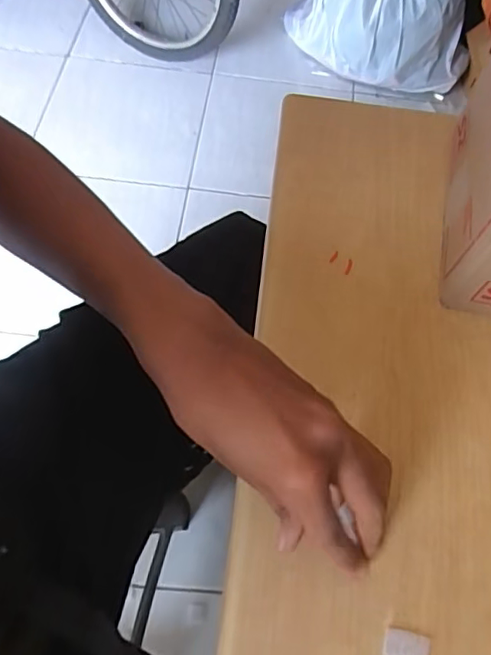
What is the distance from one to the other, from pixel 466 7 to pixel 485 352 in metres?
1.22

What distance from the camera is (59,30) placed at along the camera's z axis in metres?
1.50

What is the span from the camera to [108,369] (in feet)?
1.98

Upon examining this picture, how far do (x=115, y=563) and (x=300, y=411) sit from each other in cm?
33.5

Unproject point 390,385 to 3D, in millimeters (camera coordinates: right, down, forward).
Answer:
(96, 35, 364)

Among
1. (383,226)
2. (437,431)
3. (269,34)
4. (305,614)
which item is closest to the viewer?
(305,614)

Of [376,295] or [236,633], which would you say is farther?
[376,295]

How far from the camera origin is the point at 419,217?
41.0 centimetres

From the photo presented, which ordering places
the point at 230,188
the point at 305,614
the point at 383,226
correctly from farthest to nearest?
the point at 230,188, the point at 383,226, the point at 305,614

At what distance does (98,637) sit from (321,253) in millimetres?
348

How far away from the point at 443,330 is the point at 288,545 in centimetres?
17.1

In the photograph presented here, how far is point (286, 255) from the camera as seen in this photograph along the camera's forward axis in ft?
1.32

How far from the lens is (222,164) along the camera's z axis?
1.37 metres

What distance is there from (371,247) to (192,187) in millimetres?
986

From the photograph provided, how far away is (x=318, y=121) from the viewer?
436mm

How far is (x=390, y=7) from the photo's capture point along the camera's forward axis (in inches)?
47.40

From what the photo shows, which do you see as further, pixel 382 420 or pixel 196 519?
pixel 196 519

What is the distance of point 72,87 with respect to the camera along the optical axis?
148.2cm

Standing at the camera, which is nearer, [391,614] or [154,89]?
[391,614]

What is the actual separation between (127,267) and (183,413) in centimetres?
8.9

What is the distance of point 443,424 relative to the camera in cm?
35.9

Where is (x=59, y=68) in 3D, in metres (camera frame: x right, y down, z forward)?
(-0.523, -0.733, 1.481)

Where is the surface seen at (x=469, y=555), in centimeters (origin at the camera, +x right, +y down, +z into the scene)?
(13.0, 12.7, 33.5)
